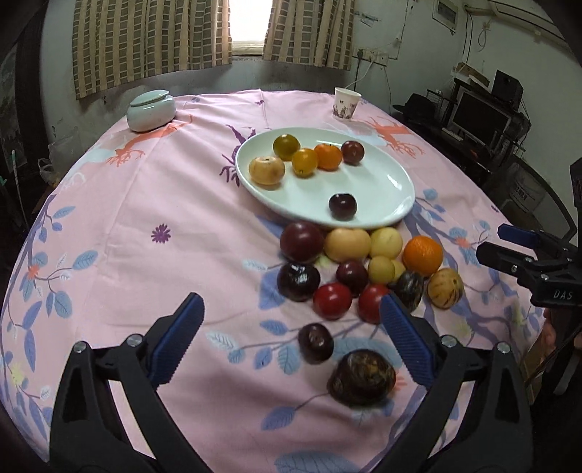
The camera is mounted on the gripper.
Real-world size, the paper cup vs the dark purple fruit at (298, 281): the larger one is the paper cup.
toward the dark purple fruit at (298, 281), the camera-relative depth direction for the dark wrinkled fruit at (362, 380): farther
The answer for where the white plate at (381, 186) is vertically in the image relative to the paper cup is down.
The depth of the white plate at (381, 186) relative to the dark purple fruit at (298, 281), from the camera's perspective: farther.
The answer for where the dark purple fruit at (298, 281) is vertically in the image relative to the white plate at (381, 186) is down.
